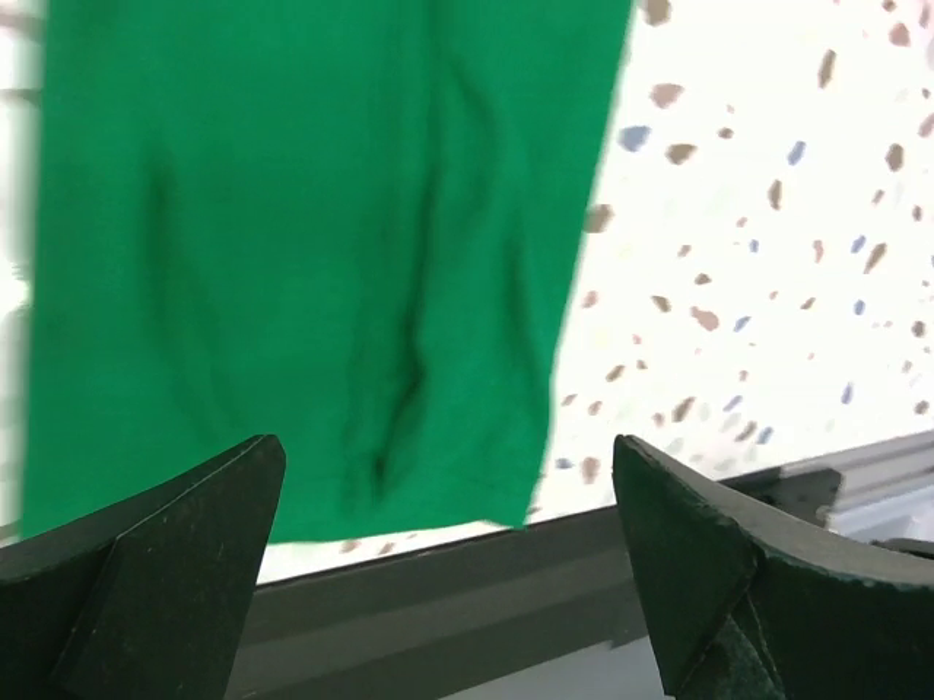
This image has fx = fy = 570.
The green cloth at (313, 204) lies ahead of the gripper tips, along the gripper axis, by 0.108 metres.
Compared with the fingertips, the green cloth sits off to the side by 0.054 metres left.
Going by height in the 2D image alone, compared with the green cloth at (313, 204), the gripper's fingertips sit lower.
